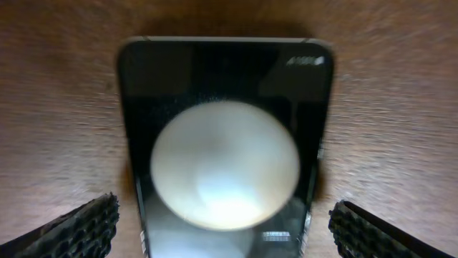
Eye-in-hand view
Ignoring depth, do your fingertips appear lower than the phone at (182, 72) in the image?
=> yes
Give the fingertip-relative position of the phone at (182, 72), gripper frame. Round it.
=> left 2 cm, up 5 cm and forward 1 cm
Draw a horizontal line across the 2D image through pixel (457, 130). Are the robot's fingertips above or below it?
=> below
